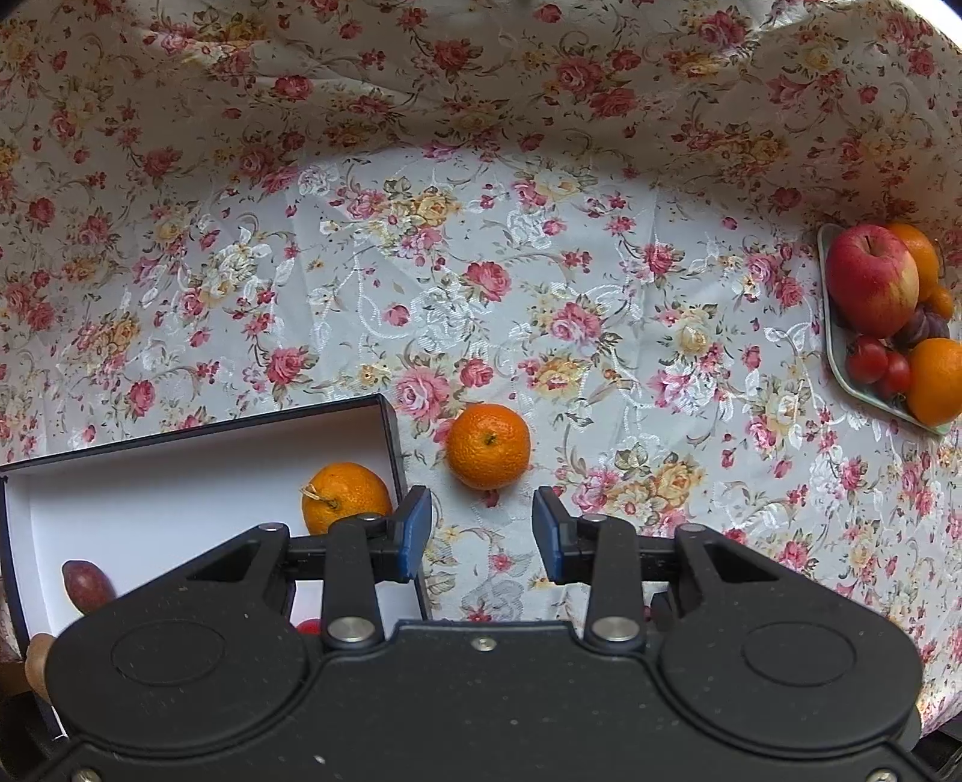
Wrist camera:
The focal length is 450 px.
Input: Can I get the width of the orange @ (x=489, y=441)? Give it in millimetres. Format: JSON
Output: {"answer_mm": 39}
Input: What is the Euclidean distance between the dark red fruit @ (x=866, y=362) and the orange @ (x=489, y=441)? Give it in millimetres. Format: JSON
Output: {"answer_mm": 262}
